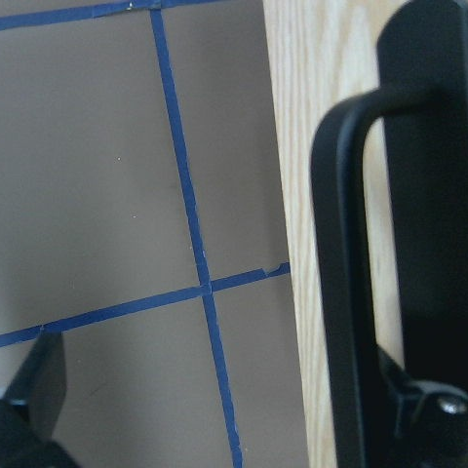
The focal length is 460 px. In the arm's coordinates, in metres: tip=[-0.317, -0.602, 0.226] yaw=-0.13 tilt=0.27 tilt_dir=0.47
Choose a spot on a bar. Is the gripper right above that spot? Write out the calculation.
Bar: at (336, 293)
Where the gripper would land: (130, 265)
Offset right in the image ≈ 0.021 m
Offset up in the image ≈ 0.026 m (measured parallel to the ground, though from here the point appears below the landing spot)
Image right, in the arm's axes = (cos(yaw), sin(yaw)) = (cos(-0.13), sin(-0.13)) = (0.992, -0.130)
Image up, in the arm's axes = (-sin(yaw), cos(yaw)) = (0.130, 0.992)
Move = offset right × image right + offset up × image up = 0.021 × (0.992, -0.130) + 0.026 × (0.130, 0.992) = (0.024, 0.023) m
New position = tip + move = (-0.317, -0.602) + (0.024, 0.023) = (-0.293, -0.579) m
Length of the move = √(0.024² + 0.023²) = 0.033 m
Lined up (within 0.02 m)? 0.033 ≥ 0.02, so no
